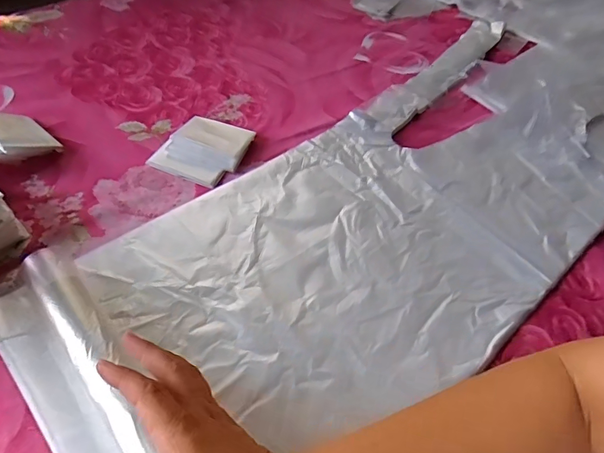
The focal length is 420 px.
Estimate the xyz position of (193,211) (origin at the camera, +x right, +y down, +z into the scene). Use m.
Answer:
(-0.114, -0.015, 0.435)

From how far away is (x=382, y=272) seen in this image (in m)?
0.413

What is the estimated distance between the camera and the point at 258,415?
32.2 cm

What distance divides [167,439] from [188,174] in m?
0.303

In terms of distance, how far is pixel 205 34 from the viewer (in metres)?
0.664

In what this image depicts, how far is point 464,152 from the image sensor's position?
53.3cm

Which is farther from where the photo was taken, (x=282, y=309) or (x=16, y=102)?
(x=16, y=102)

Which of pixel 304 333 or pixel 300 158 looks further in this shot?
pixel 300 158

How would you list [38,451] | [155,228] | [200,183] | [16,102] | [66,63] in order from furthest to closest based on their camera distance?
[66,63] → [16,102] → [200,183] → [155,228] → [38,451]

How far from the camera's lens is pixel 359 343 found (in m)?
0.366

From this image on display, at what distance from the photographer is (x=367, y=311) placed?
386 mm

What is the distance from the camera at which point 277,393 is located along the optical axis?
33.4cm

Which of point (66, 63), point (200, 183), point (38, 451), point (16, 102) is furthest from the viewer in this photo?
point (66, 63)

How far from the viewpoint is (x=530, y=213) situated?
0.487 meters

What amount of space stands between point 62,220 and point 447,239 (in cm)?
39.8

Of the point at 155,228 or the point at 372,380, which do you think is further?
the point at 155,228

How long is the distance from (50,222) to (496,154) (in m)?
0.523

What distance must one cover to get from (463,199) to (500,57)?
35.6cm

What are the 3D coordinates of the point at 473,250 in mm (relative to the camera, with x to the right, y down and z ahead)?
(179, 25, 443)

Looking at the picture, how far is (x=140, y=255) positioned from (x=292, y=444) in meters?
0.216

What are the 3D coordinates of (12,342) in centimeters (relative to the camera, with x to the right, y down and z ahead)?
(-23.2, 9.3, 32.8)

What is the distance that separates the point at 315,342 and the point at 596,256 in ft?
1.044

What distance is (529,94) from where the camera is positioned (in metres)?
0.582
